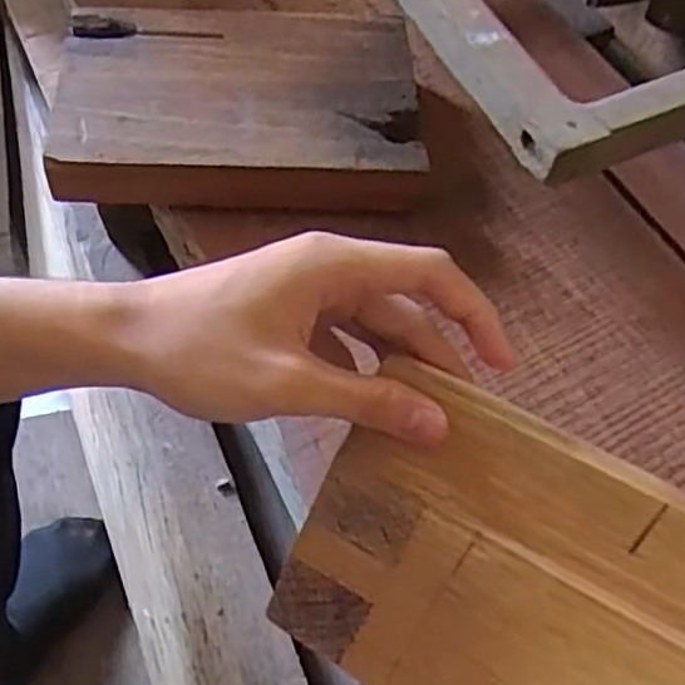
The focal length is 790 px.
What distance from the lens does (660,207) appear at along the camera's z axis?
0.517 meters

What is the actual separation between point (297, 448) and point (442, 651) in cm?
13.1

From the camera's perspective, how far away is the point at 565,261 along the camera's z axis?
48.1cm

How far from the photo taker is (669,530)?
28.4cm

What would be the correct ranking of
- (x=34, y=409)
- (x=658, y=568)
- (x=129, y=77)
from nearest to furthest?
(x=658, y=568) → (x=129, y=77) → (x=34, y=409)

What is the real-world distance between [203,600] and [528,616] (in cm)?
19.0

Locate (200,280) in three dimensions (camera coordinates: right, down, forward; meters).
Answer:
(-0.054, -0.024, 0.292)

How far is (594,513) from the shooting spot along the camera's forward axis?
0.291 meters

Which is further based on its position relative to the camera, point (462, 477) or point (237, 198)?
point (237, 198)

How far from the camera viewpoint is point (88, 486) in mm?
816

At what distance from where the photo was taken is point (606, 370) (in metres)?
0.443

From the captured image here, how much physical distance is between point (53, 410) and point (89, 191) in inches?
18.41

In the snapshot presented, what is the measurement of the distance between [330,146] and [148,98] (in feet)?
0.383

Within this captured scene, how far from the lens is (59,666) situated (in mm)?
694

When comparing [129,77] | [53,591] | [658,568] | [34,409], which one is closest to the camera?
[658,568]

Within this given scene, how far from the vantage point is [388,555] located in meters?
0.306

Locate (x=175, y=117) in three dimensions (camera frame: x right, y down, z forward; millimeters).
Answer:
(-101, -135, 461)

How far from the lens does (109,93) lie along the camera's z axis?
18.21 inches

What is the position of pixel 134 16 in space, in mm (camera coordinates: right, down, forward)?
(-139, -217, 508)

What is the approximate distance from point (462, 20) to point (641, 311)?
0.191 m

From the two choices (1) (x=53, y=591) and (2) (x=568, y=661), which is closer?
(2) (x=568, y=661)

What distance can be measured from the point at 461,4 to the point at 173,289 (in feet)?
0.875

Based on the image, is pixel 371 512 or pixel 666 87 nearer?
pixel 371 512
